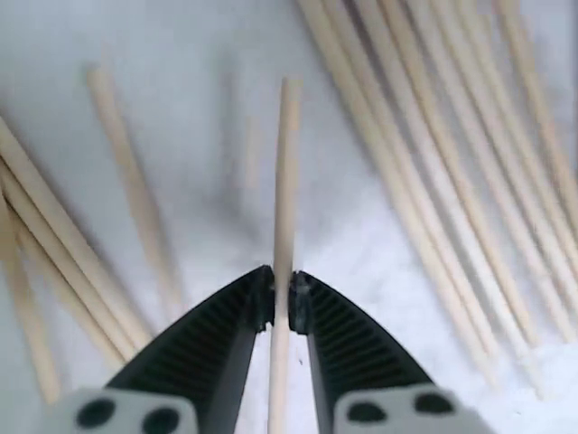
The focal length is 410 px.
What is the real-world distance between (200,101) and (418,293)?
0.323 ft

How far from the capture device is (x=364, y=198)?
137 mm

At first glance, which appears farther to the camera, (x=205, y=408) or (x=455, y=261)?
(x=455, y=261)

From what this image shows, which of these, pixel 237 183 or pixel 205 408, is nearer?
pixel 205 408

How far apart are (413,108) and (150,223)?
3.54 inches

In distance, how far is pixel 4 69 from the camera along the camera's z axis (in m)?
0.112

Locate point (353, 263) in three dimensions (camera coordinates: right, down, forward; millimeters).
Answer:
(19, 16, 141)

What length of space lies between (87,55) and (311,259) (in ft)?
0.297

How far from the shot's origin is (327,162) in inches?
5.19

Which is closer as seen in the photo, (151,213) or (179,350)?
(179,350)

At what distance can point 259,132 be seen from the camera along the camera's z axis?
0.127 metres

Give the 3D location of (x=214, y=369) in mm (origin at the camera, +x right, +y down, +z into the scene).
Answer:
(-18, 33, 88)

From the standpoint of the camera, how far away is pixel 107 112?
11.9cm

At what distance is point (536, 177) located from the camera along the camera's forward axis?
135mm

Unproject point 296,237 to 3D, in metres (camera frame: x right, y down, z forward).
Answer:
(-0.001, 0.007, 0.136)

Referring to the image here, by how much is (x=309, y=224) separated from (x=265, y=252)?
18 mm

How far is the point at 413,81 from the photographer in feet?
0.410

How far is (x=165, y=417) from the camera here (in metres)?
0.073

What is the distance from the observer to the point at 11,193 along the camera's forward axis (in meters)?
0.119

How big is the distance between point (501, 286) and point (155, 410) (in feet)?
0.409
